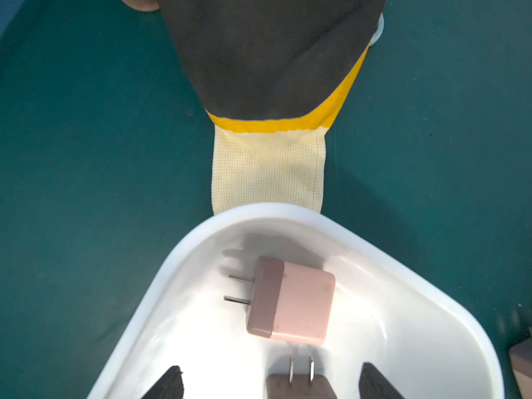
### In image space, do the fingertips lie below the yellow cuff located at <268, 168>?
Yes.

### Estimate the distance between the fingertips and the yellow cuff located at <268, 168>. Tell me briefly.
0.101 meters, roughly.

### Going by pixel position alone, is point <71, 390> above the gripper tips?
No.

